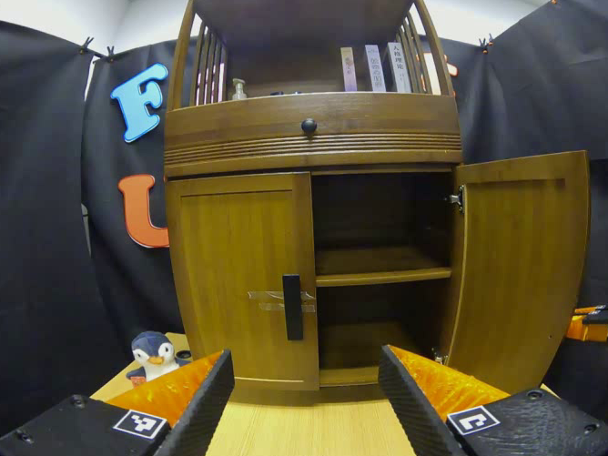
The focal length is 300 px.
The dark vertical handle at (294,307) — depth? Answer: 19.3 in
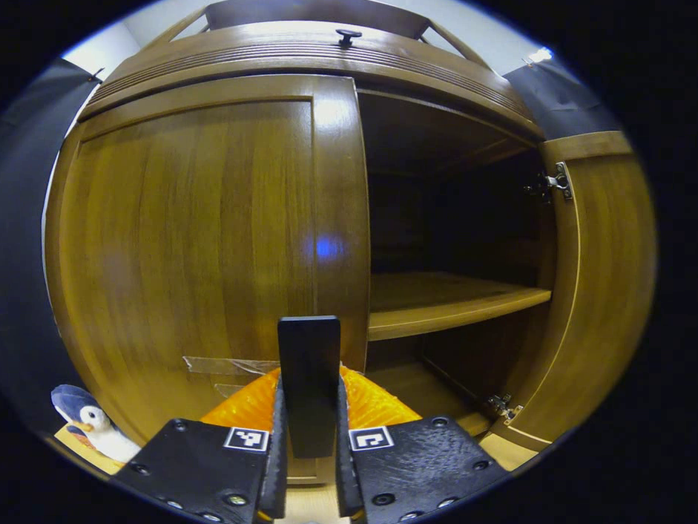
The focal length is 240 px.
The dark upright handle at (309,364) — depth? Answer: 4.1 in
